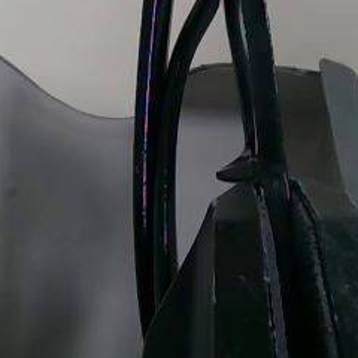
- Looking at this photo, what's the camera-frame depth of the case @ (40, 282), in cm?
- 17.1 cm
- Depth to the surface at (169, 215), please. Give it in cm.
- 11.3 cm
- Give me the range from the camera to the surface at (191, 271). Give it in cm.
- 7.3 cm
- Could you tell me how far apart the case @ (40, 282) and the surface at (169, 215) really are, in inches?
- 2.9 in
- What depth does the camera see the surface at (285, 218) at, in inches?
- 3.3 in
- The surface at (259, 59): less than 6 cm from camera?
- no
